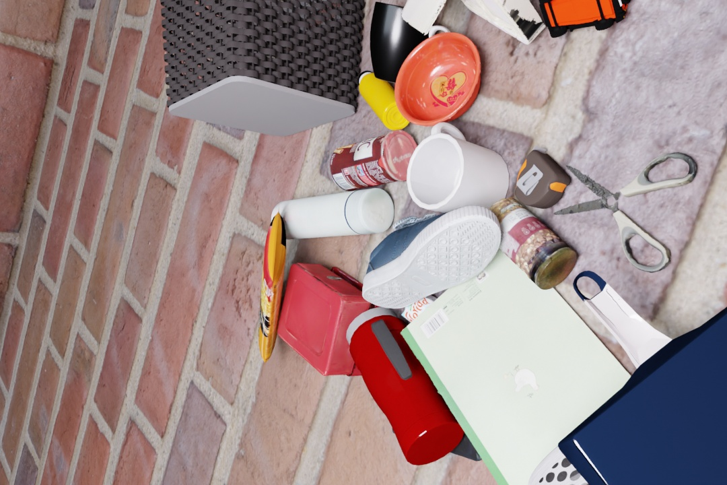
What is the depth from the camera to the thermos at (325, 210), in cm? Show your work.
Edge pixels: (272, 215), (392, 200)
True span parallel to the image plane ≈ 18.8 cm
Span in pixels = √((392 - 272)² + (215 - 200)²) = 121 px
Focal length ≈ 620 px
Depth = focal length · true span / span in pixels = 620 · 18.8 / 121 = 96.3 cm
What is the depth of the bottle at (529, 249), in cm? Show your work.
Edge pixels: (490, 207), (568, 275)
True span parallel to the image plane ≈ 11.7 cm
Span in pixels = √((568 - 490)² + (275 - 207)²) = 103 px
Depth = focal length · true span / span in pixels = 620 · 11.7 / 103 = 70.4 cm
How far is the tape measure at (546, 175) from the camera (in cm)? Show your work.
Edge pixels: (550, 155), (521, 203)
True span parallel to the image plane ≈ 6.4 cm
Span in pixels = √((550 - 521)² + (203 - 155)²) = 56 px
Depth = focal length · true span / span in pixels = 620 · 6.4 / 56 = 70.9 cm
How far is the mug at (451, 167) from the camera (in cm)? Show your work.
Edge pixels: (407, 170), (508, 170)
True span parallel to the image plane ≈ 12.6 cm
Span in pixels = 508 - 407 = 101 px
Depth = focal length · true span / span in pixels = 620 · 12.6 / 101 = 77.3 cm
